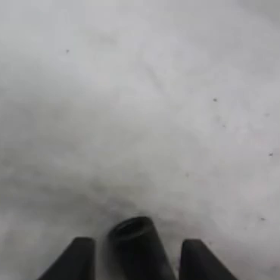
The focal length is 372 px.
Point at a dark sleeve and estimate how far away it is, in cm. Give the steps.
Position in the image: (144, 266)
Opposite edges: (124, 278), (167, 259)
Apparent size = √((167 - 124)² + (278 - 259)²) = 47 px
Real size ≈ 1.7 cm
Distance from the camera = focal length · real size / apparent size = 372 · 1.7 / 47 = 13.5 cm
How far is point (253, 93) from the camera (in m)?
0.176
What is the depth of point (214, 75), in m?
0.165
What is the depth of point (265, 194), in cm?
18.0
